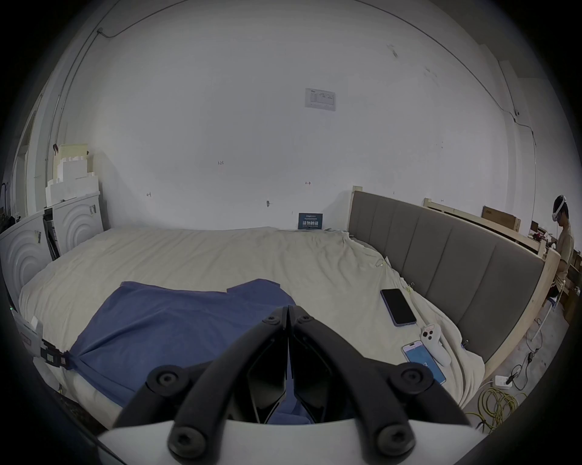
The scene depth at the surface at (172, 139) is 94.1 cm.
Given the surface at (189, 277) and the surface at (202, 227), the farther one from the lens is the surface at (202, 227).
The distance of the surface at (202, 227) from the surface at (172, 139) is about 71.8 cm.
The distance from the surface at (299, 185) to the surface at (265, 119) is 52.6 cm.
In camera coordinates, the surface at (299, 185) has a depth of 116.5 cm.
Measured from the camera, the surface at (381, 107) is 100.8 cm away.
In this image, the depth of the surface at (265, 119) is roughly 99.2 cm.
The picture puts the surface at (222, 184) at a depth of 110.3 cm.
